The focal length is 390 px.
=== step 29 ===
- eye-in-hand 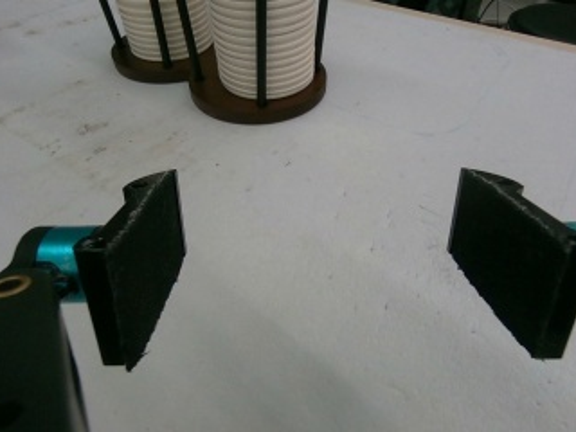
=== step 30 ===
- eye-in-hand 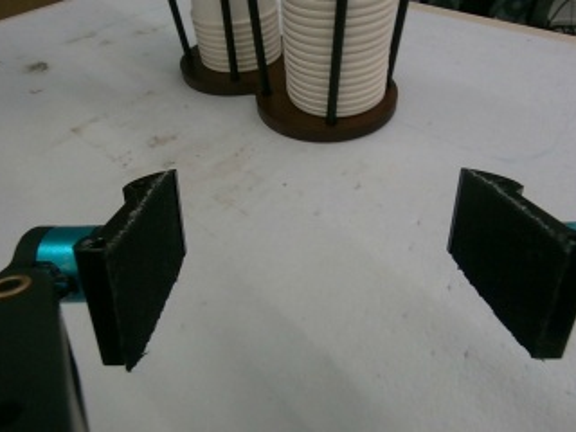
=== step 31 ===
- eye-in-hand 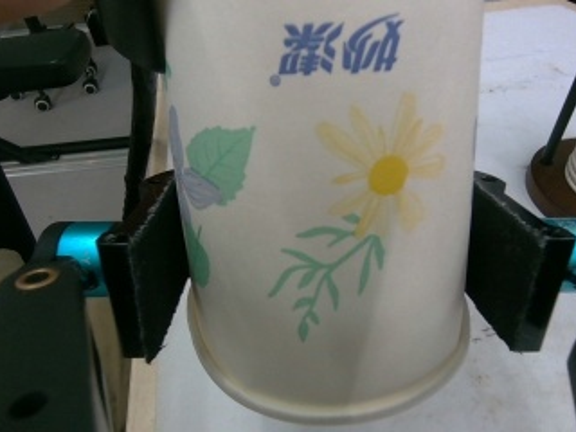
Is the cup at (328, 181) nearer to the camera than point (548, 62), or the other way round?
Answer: The cup at (328, 181)
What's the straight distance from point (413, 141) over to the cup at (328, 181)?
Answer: 1.6 centimetres
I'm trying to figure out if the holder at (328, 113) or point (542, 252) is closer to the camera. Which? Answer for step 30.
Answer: Point (542, 252)
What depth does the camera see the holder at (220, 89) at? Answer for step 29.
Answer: 29.0 centimetres
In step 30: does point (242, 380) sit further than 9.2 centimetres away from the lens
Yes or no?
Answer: Yes
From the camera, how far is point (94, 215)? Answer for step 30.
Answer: 23.5 centimetres
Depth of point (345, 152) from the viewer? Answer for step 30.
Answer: 26.2 centimetres
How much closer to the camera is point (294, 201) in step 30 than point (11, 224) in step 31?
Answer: 20.6 centimetres
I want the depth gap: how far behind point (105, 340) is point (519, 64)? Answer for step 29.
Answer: 25.8 centimetres
